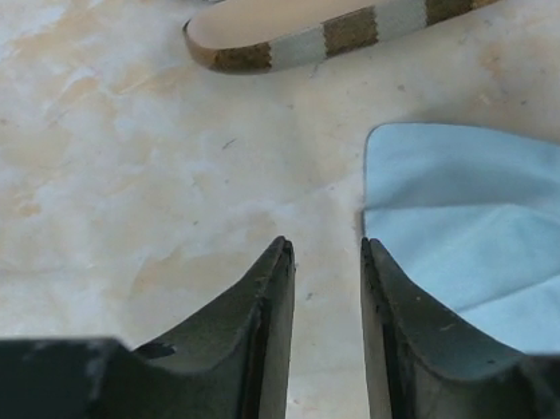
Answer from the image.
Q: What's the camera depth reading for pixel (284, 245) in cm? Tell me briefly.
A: From the lens, pixel (284, 245) is about 14 centimetres away.
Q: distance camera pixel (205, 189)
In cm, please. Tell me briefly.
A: Along the camera's viewing axis, pixel (205, 189) is 19 centimetres out.
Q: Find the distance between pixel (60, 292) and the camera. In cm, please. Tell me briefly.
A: Pixel (60, 292) appears at a camera distance of 19 centimetres.
